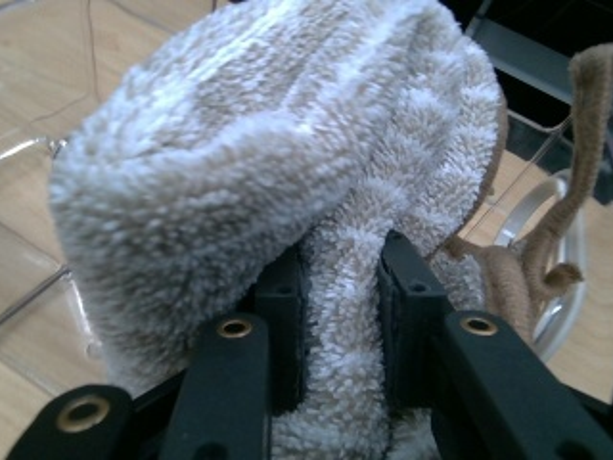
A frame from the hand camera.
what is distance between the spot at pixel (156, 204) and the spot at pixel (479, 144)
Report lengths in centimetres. 8.8 cm
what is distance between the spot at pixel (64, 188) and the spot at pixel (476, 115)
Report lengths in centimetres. 10.3 cm
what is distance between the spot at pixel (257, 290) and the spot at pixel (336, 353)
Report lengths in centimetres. 2.0 cm
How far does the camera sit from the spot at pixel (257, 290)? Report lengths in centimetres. 7.6 cm
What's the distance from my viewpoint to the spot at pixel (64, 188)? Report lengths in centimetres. 6.9 cm
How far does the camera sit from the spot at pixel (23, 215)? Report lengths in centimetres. 21.5 cm
